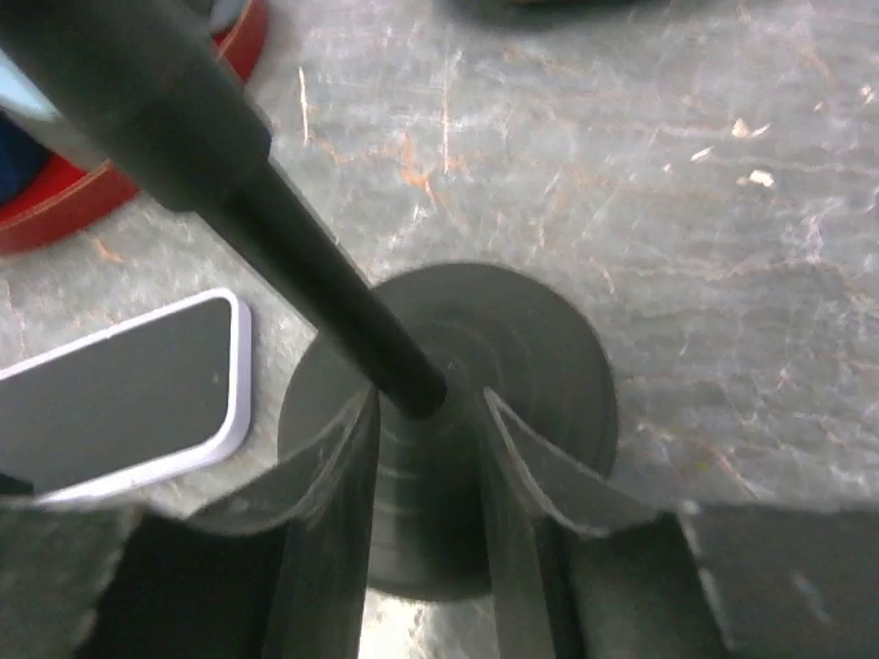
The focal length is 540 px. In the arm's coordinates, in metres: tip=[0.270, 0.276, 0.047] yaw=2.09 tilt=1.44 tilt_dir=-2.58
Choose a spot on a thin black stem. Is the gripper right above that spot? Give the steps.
Thin black stem: at (206, 151)
Spot straight below the gripper: (430, 405)
Gap right in the picture ≈ 0.002 m
Gap up in the picture ≈ -0.007 m, ignoring height (the point only appears above the landing spot because of the viewpoint)
Picture right, in the arm's axes = (cos(yaw), sin(yaw)) = (cos(2.09), sin(2.09)) = (-0.496, 0.868)
Picture up, in the arm's axes = (-sin(yaw), cos(yaw)) = (-0.868, -0.496)
Move = gap right × picture right + gap up × picture up = 0.002 × (-0.496, 0.868) + (-0.007) × (-0.868, -0.496) = (0.005, 0.005) m
New position = tip + move = (0.270, 0.276) + (0.005, 0.005) = (0.275, 0.281) m
Length of the move = √(0.005² + 0.005²) = 0.007 m
Lined up (within 0.02 m)? 0.007 < 0.02, so yes
